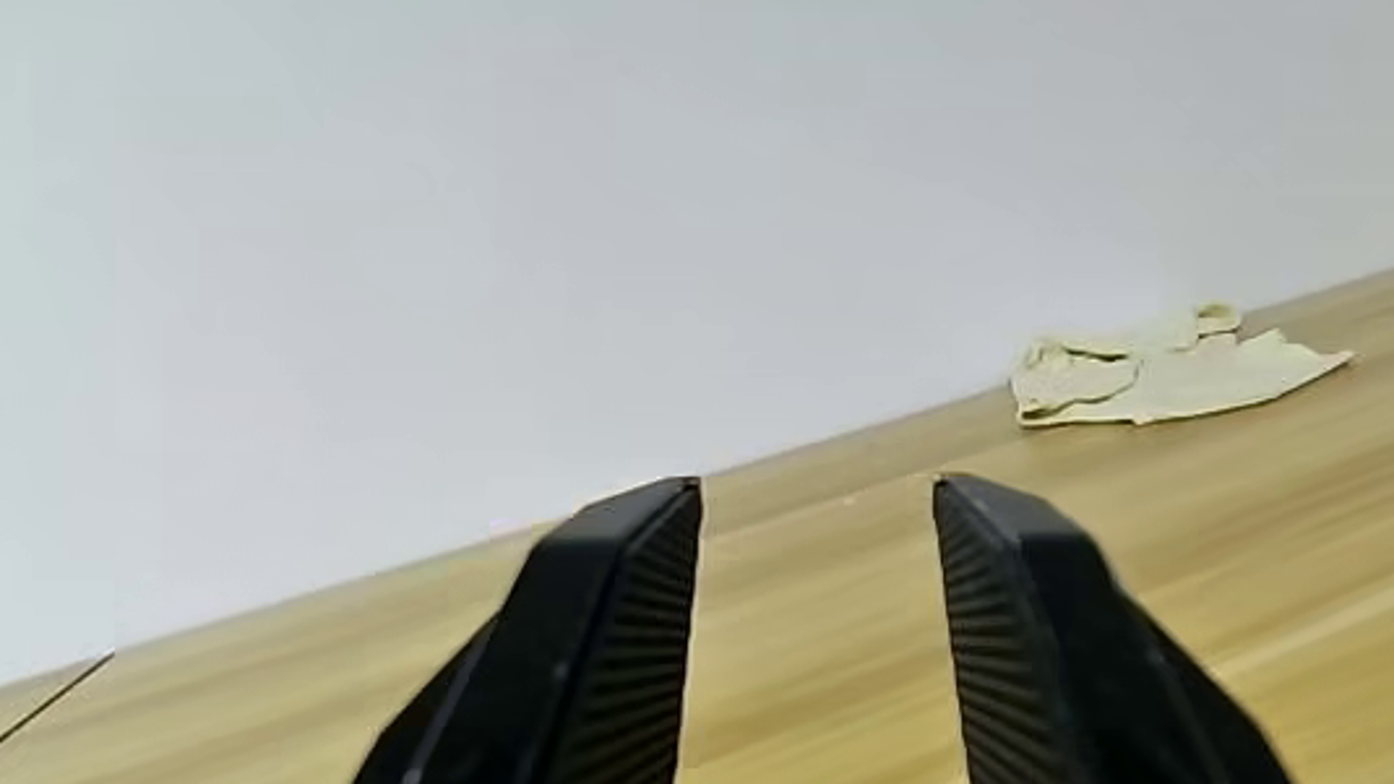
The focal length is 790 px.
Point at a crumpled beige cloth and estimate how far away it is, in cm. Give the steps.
Location: (1171, 371)
Opposite edges: (1015, 400), (1295, 342)
Apparent span = sqrt((1295 - 1015)^2 + (400 - 342)^2) = 286 px
Actual span ≈ 21.6 cm
Depth = focal length * actual span / apparent span = 790 * 21.6 / 286 = 59.7 cm
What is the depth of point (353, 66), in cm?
51.2
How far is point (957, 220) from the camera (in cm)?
63.0
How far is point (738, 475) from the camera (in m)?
0.62
